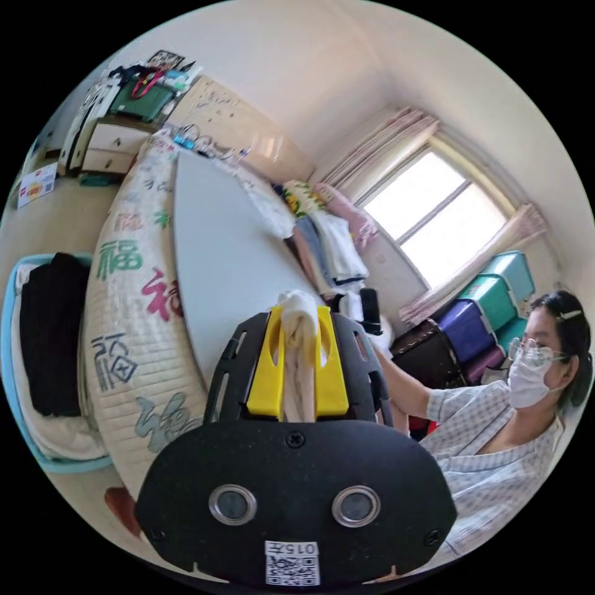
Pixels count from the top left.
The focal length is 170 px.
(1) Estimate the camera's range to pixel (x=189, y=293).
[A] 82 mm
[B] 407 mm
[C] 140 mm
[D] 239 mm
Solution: [D] 239 mm
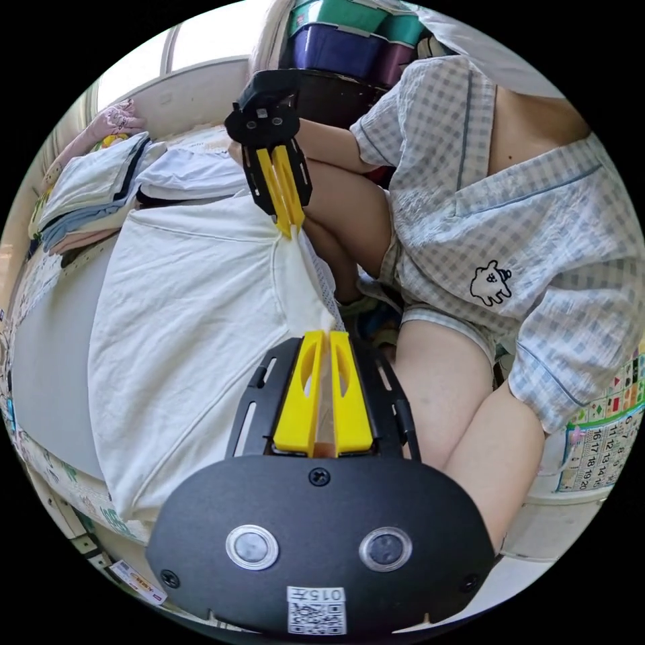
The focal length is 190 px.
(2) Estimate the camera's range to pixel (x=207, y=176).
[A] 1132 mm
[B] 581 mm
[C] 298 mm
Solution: [C] 298 mm
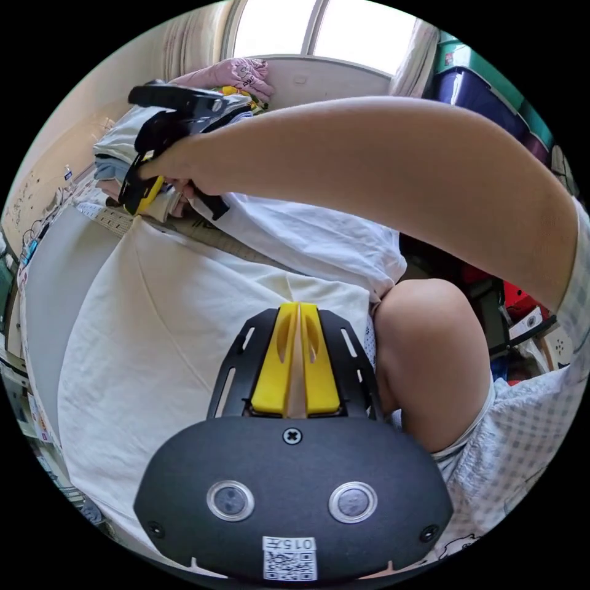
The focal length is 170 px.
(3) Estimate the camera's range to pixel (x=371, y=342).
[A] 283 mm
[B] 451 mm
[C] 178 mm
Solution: [C] 178 mm
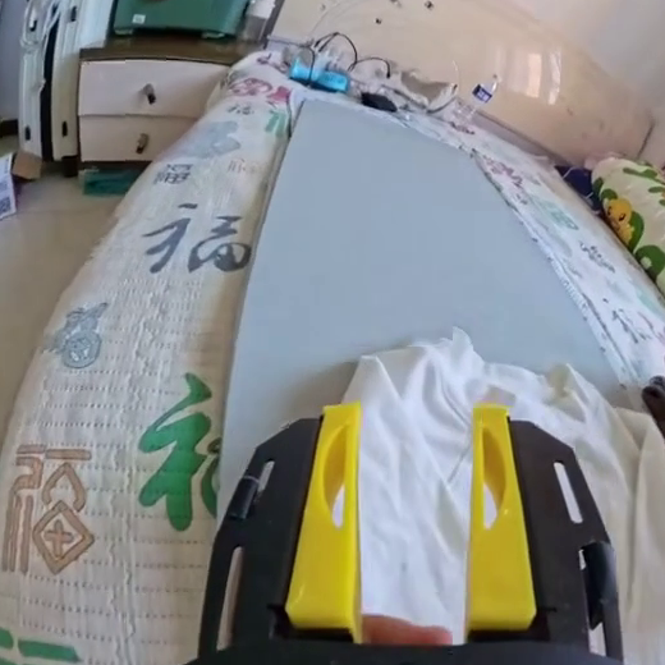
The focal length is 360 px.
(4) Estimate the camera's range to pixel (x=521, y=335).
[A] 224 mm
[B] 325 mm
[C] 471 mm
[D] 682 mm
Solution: [B] 325 mm
